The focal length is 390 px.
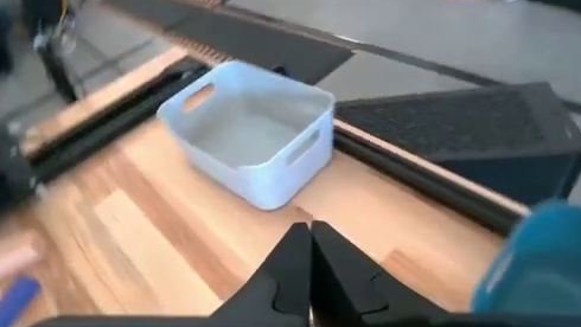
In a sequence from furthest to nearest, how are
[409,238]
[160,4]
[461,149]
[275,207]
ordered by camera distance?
[160,4] > [461,149] > [275,207] > [409,238]

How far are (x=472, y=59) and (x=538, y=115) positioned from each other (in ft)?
4.857

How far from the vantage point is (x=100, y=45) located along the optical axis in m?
3.073

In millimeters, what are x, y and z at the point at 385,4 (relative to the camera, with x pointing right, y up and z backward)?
(689, 1159, -2877)

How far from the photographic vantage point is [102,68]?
274.3 centimetres

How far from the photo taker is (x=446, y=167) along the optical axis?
2.714 ft

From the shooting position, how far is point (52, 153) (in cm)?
58.2

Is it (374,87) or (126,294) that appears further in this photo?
(374,87)

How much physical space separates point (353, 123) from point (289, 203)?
0.537 m

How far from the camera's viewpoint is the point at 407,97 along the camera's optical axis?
0.998 m

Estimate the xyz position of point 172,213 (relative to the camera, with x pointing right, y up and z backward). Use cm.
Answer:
(-14.5, -6.2, -46.6)

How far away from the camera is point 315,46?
255.9 cm

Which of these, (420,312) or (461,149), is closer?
(420,312)

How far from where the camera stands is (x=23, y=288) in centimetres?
40.2

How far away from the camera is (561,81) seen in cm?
195.0

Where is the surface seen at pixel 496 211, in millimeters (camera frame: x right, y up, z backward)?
(198, -47, -382)

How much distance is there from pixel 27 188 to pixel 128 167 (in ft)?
0.451

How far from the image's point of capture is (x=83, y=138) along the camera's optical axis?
59.8 cm

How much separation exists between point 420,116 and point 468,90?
6.49 inches

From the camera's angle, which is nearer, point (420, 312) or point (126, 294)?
point (420, 312)

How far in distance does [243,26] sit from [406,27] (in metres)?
1.173

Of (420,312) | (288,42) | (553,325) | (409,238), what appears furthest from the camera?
(288,42)

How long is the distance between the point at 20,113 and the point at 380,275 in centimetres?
294.1
